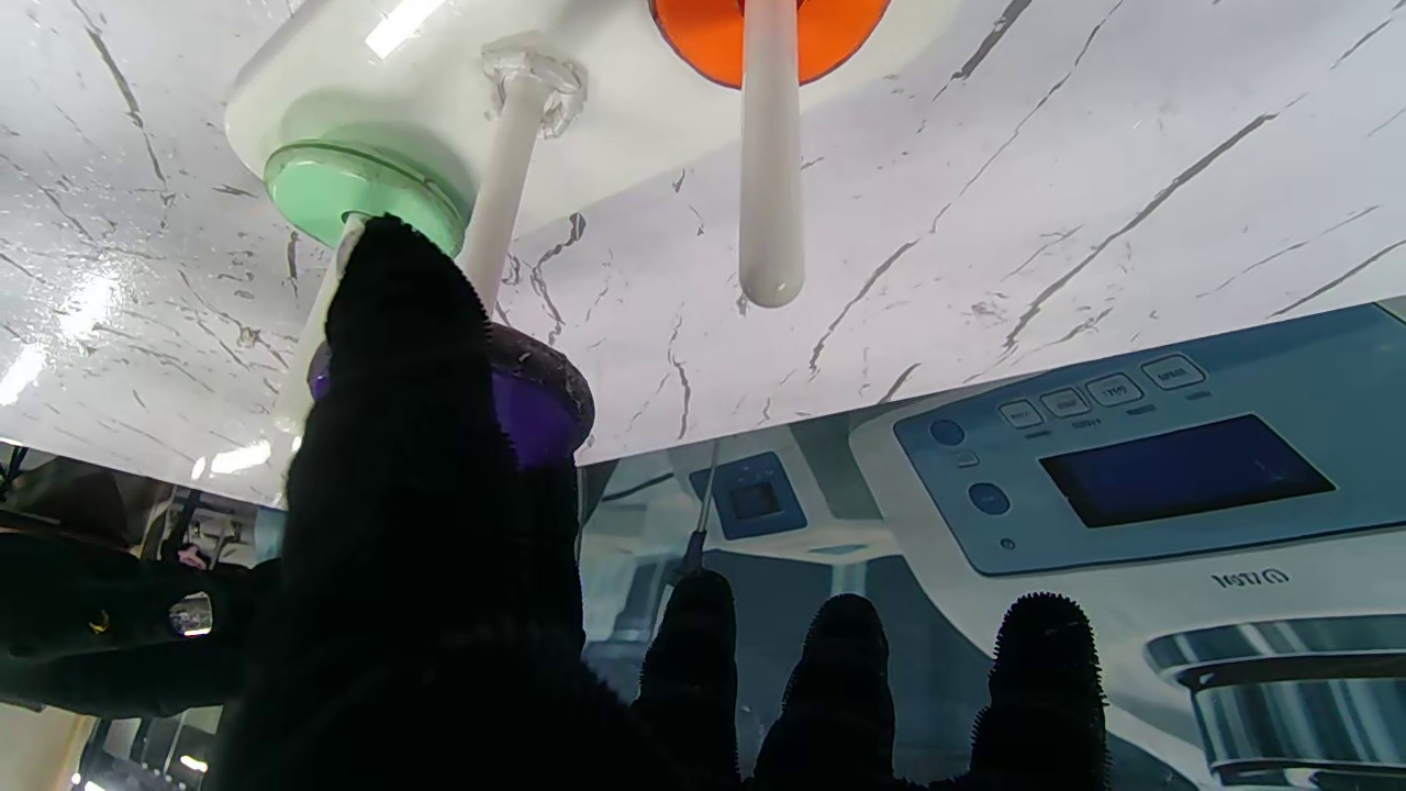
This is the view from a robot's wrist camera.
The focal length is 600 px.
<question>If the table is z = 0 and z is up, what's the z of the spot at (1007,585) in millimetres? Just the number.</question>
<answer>65</answer>
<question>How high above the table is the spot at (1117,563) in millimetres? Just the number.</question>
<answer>51</answer>
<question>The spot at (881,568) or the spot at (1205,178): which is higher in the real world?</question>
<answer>spot at (881,568)</answer>
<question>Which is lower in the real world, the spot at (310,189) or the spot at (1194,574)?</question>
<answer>spot at (310,189)</answer>
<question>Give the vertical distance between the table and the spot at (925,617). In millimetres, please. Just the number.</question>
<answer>89</answer>
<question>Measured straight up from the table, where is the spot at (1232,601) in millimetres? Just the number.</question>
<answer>76</answer>
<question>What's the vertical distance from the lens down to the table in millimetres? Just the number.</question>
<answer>152</answer>
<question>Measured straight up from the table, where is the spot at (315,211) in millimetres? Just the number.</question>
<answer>27</answer>
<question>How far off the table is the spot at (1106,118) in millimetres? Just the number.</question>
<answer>0</answer>
